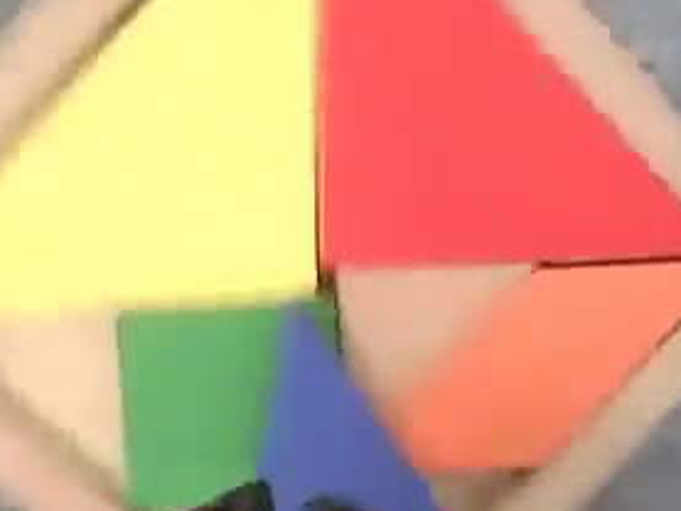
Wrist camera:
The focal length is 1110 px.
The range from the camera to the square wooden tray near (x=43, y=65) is 173 millimeters.
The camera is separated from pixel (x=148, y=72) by 175 millimeters.
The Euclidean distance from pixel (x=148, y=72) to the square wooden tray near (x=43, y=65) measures 16 millimeters.
